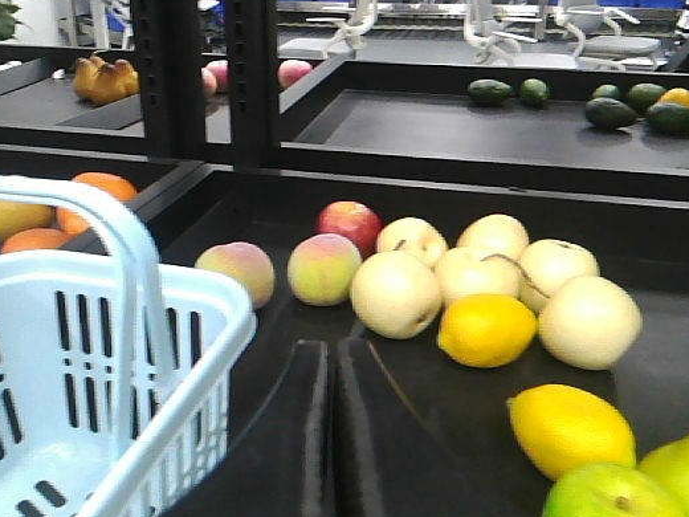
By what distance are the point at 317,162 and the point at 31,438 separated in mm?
564

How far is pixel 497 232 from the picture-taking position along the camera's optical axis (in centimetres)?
70.0

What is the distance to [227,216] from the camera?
2.837 ft

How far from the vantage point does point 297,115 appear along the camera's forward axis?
3.938 ft

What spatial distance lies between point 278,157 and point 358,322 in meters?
0.36

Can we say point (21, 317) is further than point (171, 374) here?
Yes

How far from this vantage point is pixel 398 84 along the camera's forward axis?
157.2 cm

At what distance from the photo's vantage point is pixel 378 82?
1.58m

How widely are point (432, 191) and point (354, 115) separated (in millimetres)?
597

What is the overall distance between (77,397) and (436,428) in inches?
10.61

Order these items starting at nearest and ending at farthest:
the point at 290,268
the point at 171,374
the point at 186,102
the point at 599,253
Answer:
the point at 171,374 → the point at 290,268 → the point at 599,253 → the point at 186,102

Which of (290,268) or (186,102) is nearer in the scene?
(290,268)

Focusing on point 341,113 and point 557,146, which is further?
point 341,113

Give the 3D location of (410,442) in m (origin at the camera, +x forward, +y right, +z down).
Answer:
(0.085, 0.008, 0.023)

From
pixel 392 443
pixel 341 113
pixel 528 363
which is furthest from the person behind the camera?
pixel 341 113

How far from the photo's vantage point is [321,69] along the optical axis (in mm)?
1465

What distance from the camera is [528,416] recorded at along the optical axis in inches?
18.52

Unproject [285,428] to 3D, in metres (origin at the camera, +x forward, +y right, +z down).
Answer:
(0.086, -0.008, 0.022)

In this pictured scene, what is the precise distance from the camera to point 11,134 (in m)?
1.05

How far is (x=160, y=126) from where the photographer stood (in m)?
0.90

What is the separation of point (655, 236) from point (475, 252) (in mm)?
265

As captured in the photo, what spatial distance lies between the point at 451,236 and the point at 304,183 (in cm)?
20.1

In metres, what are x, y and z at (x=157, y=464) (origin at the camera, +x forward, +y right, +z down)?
(0.292, -0.082, 0.090)
